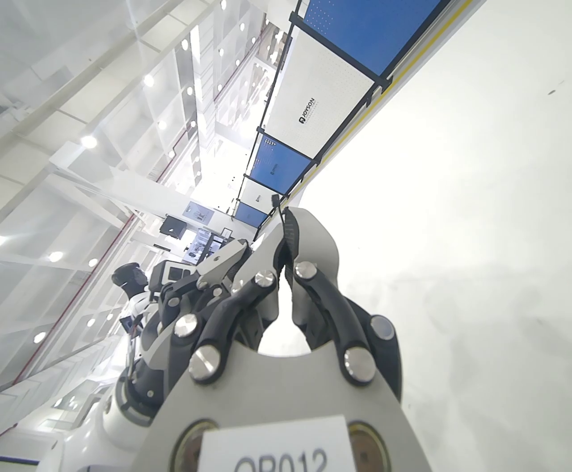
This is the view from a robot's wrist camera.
depth check: the point at 363,216 vs the point at 515,292, which is farther
(a) the point at 515,292 (b) the point at 363,216
b
Checking: how far is the point at 345,87 from my camera right now?
(a) 1.1 m (b) 2.2 m (c) 3.2 m (d) 1.6 m
b
Determine the distance from the point at 363,216 to the point at 335,125.
(a) 1.7 m (b) 2.7 m
b
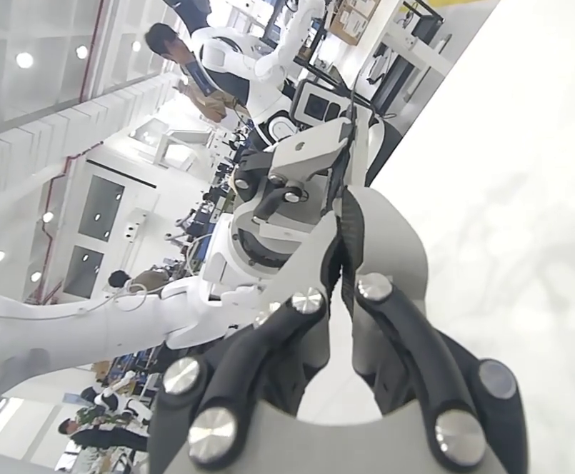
depth check: the point at 36,22 vs the point at 103,354, which is farther
(a) the point at 36,22 (b) the point at 103,354
a
Checking: how far is the point at 47,218 from my camera right now?
(a) 3.3 m (b) 10.3 m (c) 18.1 m (d) 5.9 m
d
Determine the distance from the point at 188,158 to the point at 47,218.
(a) 7.7 m (b) 4.3 m (c) 2.3 m (d) 14.0 m
c
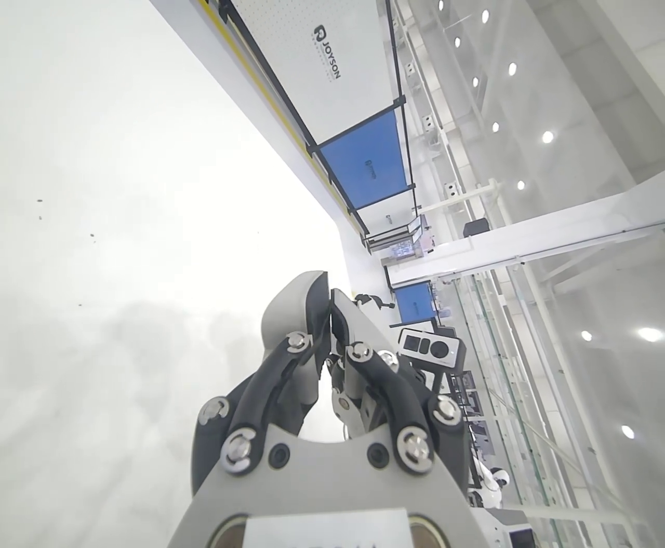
depth check: the point at 280,106 vs the point at 290,230, which is farther
(a) the point at 290,230 (b) the point at 280,106
b
Checking: how far is the point at 562,324 from my camera right now?
(a) 32.2 m (b) 4.1 m (c) 16.2 m (d) 8.1 m
b
Determine the distance from the point at 474,125 to the point at 375,119.
(a) 12.9 m (b) 4.2 m (c) 7.3 m (d) 22.7 m
b
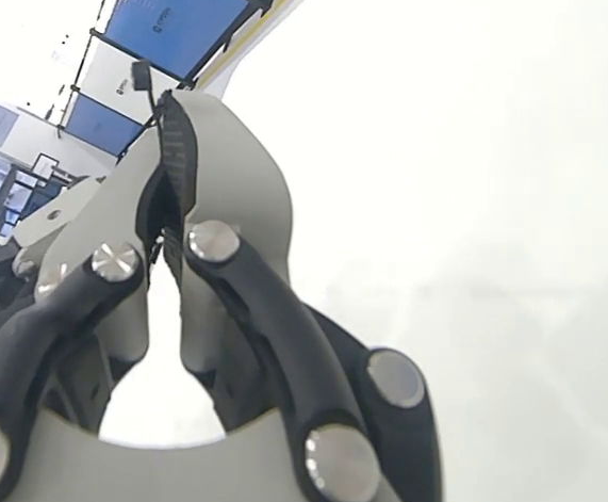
depth check: the point at 595,280 vs the point at 411,291, which is farther
(a) the point at 411,291 (b) the point at 595,280
a
Checking: how far is the point at 100,143 from my camera right now?
(a) 5.2 m (b) 10.6 m (c) 2.5 m
a
Determine the distance from the point at 411,291 to the point at 164,416. Round it.
0.3 m
